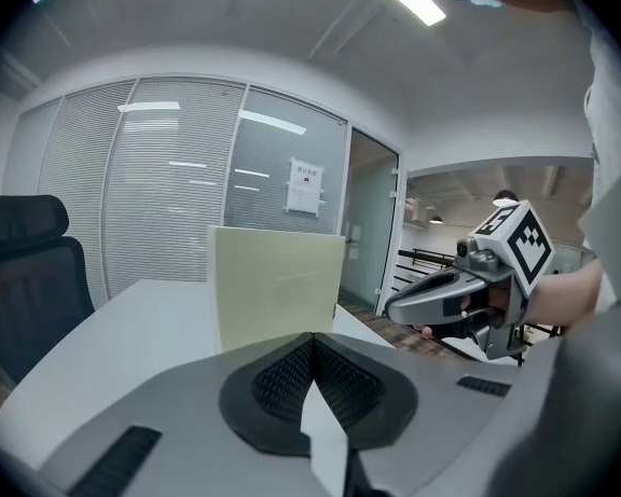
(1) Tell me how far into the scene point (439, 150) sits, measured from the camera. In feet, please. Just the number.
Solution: 5.3
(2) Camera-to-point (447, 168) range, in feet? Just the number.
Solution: 5.2
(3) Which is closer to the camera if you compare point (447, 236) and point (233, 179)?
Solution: point (233, 179)
